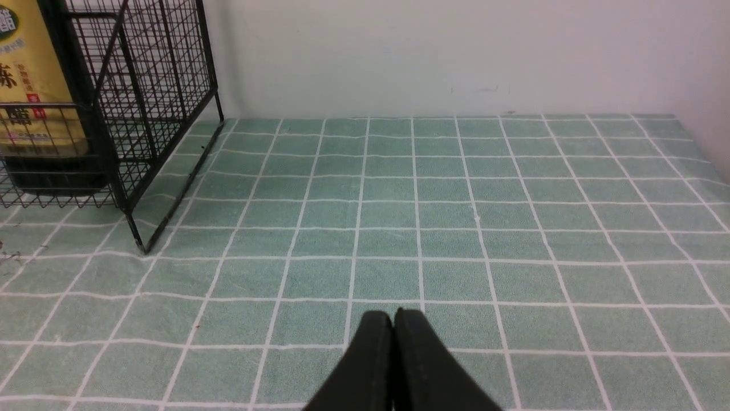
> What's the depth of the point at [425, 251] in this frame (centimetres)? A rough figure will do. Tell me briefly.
That's 39cm.
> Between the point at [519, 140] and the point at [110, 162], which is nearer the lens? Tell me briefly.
That would be the point at [110, 162].
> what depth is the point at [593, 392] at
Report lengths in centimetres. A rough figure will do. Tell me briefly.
Roughly 29cm from the viewpoint.
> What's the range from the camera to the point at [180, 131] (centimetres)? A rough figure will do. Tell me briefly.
Estimated at 47cm.
